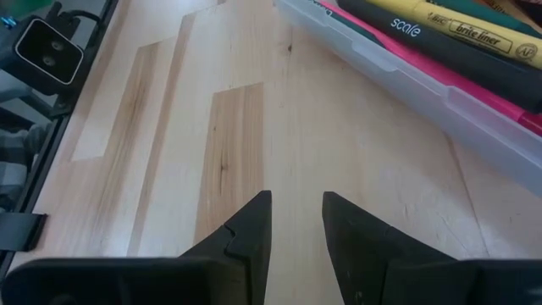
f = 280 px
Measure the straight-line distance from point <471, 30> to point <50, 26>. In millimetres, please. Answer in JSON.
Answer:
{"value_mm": 302}
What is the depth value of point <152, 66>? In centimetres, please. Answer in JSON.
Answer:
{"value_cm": 23.2}
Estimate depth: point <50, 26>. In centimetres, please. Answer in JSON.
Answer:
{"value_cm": 23.2}
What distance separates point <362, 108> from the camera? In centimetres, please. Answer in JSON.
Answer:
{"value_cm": 15.1}
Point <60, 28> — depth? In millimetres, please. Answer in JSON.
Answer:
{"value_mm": 248}
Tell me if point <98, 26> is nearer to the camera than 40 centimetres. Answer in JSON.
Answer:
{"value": true}
